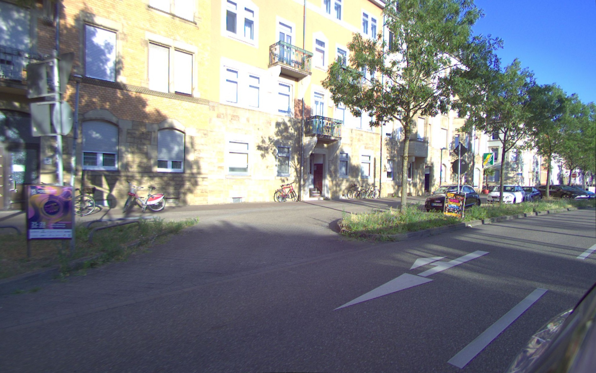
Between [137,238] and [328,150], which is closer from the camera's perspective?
[137,238]

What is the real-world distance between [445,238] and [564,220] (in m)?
8.08

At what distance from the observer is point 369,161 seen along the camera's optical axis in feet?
81.0

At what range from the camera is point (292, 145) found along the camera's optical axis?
1910cm

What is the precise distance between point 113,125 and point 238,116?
5945 mm

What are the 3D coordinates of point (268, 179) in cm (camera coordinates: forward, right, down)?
(1792, -151, -19)

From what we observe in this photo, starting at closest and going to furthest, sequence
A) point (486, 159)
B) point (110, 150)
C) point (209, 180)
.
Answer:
point (110, 150)
point (209, 180)
point (486, 159)

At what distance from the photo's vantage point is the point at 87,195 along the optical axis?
34.4 ft

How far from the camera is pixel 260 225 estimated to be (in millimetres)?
9758

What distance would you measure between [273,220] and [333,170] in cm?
1149

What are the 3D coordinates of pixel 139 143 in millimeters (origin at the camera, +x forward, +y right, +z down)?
(13370, -6711, -1629)

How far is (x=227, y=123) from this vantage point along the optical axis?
16120 mm

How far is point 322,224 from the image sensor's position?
33.6ft

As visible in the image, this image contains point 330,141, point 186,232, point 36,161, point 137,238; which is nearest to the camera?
point 137,238

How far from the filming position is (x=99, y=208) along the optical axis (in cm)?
1240

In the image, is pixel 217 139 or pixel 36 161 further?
pixel 217 139

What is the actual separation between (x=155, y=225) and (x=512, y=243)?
9.22m

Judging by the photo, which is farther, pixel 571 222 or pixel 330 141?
pixel 330 141

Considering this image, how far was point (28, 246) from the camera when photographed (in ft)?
19.1

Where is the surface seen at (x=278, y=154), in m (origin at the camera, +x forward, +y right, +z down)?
(18.44, -0.90, -1.66)

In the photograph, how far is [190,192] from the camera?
14821mm

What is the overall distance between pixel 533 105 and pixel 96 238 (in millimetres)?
22488

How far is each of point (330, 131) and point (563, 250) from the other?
14.9 m
